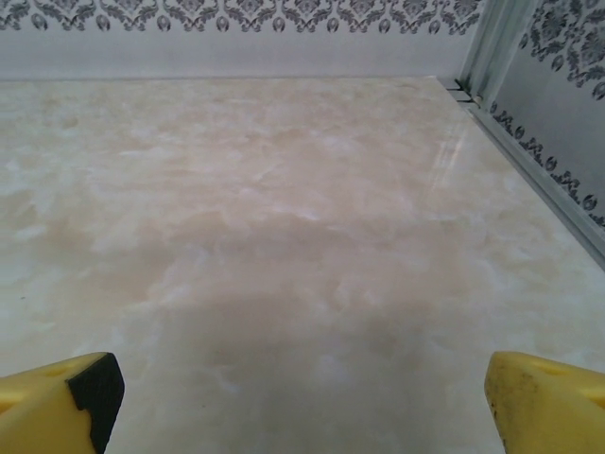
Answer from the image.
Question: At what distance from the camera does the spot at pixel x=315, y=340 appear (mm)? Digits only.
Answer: 191

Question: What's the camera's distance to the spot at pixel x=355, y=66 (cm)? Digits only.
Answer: 44.3

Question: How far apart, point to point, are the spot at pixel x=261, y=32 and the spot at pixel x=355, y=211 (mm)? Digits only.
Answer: 262

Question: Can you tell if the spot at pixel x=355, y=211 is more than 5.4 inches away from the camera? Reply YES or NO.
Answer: YES

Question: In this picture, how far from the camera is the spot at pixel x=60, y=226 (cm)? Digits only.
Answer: 23.6

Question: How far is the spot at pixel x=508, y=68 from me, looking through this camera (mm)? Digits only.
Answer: 431

